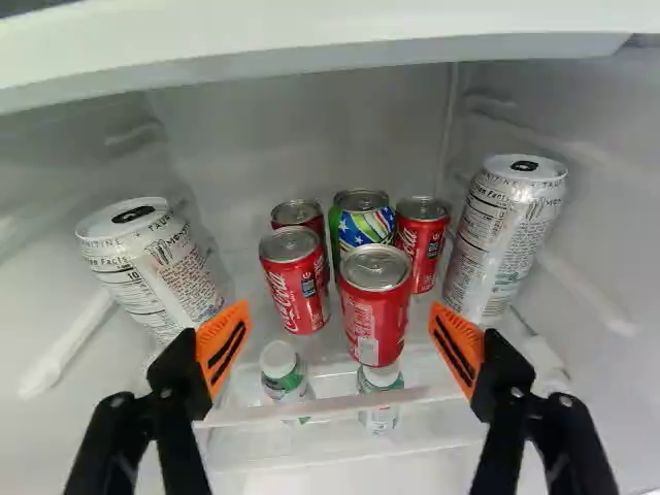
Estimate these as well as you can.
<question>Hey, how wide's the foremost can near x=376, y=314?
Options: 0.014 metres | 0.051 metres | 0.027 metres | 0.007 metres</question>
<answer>0.051 metres</answer>
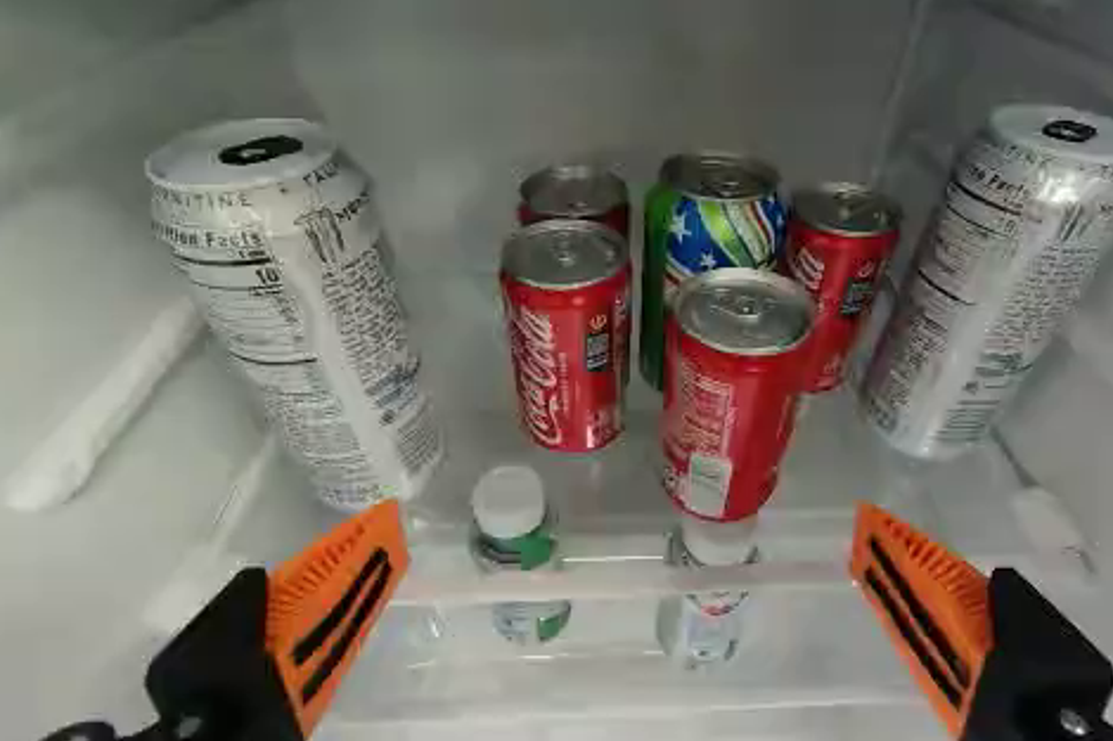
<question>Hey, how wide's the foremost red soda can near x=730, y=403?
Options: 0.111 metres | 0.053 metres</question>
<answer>0.053 metres</answer>
